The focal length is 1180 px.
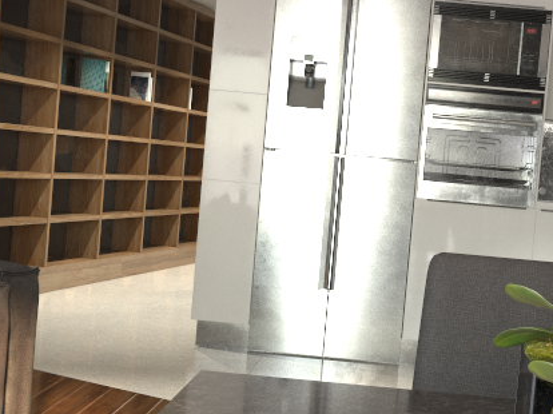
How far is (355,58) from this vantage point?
6.62m

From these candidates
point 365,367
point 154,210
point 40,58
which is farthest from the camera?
point 154,210

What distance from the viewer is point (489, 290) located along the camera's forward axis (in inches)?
83.7

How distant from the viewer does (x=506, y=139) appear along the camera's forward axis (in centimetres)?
656

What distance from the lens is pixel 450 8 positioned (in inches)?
259

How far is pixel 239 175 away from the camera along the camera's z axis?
22.0ft

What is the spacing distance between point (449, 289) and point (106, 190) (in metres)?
8.27

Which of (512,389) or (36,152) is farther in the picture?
(36,152)

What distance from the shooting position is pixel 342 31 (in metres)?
6.62

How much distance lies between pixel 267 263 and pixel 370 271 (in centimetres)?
59

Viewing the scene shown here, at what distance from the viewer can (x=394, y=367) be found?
6542 millimetres

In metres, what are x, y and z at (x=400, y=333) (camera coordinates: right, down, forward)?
(0.71, 0.72, 6.66)

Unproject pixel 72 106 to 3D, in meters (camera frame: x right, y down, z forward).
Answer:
(-1.59, -0.79, 9.43)

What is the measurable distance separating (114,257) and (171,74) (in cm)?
191

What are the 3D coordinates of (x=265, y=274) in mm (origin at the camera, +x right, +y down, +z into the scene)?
(-61, 385, 6727)

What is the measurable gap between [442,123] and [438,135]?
0.07 m

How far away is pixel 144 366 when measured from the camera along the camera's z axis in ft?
19.8

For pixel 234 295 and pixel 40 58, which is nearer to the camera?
pixel 234 295

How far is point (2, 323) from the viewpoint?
3.57 meters

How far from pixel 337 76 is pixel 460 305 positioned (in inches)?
181

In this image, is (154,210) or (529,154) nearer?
(529,154)

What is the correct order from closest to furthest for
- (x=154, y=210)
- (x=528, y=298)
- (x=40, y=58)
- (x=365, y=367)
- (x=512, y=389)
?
(x=528, y=298)
(x=512, y=389)
(x=365, y=367)
(x=40, y=58)
(x=154, y=210)

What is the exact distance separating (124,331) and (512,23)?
290 cm
